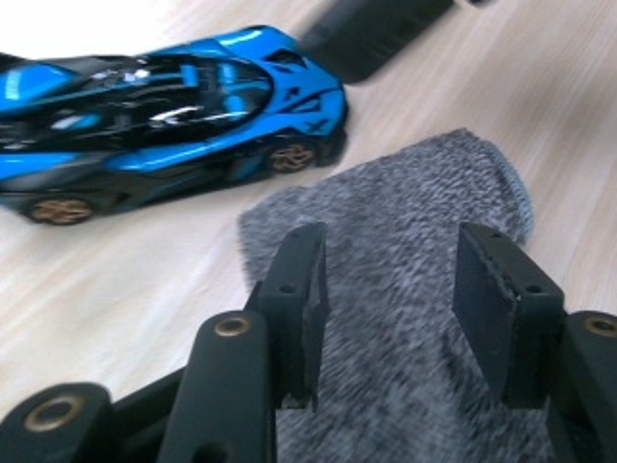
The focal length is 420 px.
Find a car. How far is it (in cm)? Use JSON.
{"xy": [85, 137], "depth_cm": 15.7}
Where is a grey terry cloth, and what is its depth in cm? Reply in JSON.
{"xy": [409, 409], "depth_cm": 11.6}
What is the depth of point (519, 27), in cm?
23.7
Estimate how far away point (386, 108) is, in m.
0.206
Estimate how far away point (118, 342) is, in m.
0.152
